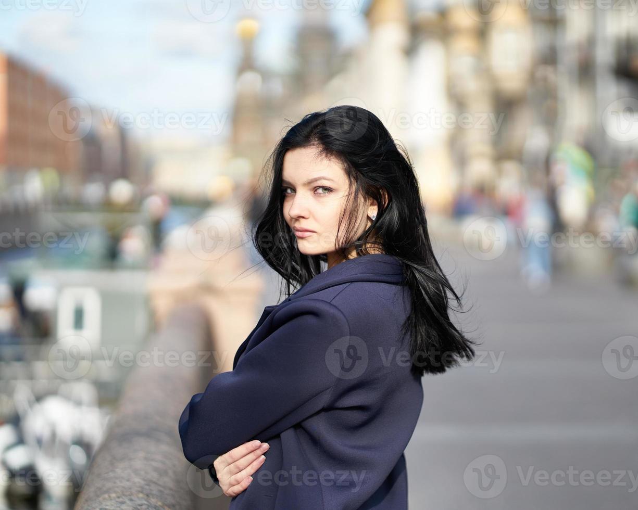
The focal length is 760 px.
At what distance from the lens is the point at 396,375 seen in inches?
64.6

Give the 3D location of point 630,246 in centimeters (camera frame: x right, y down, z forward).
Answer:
(517, -14, 1259)

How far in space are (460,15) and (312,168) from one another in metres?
40.2

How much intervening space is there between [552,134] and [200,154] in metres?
38.0

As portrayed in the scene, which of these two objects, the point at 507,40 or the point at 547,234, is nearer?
the point at 547,234

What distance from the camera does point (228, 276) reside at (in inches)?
278

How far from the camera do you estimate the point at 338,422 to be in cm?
154

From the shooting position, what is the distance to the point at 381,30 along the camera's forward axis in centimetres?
4419

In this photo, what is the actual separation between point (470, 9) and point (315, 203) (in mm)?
38078

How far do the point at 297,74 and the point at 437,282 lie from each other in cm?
4588

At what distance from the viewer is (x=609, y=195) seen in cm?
1883

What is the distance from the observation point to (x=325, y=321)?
1457mm

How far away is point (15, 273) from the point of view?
51.2 feet

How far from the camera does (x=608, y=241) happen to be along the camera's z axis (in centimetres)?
1410

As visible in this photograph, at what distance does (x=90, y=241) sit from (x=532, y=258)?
8.14 meters

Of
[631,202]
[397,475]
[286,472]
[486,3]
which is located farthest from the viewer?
[486,3]

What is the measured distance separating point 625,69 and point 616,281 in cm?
1381

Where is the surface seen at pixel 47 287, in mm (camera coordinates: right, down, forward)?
(-4791, 574, 13391)

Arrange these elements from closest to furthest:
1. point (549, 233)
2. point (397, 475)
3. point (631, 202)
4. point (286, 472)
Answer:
1. point (286, 472)
2. point (397, 475)
3. point (631, 202)
4. point (549, 233)

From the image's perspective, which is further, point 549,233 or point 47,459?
point 549,233

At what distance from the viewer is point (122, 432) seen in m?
2.73

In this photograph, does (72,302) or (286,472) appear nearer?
(286,472)

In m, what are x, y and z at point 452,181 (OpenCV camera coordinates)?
(6.94, -3.79, 39.38)
